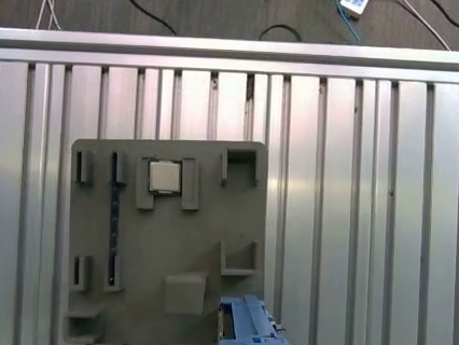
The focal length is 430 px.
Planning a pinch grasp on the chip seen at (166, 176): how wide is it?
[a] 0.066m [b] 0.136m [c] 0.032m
[c]
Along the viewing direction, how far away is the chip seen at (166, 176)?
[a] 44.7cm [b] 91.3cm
[a]
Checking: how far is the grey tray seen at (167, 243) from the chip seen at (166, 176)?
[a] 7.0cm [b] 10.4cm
[a]
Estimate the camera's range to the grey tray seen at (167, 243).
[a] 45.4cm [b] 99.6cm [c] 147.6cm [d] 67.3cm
[a]
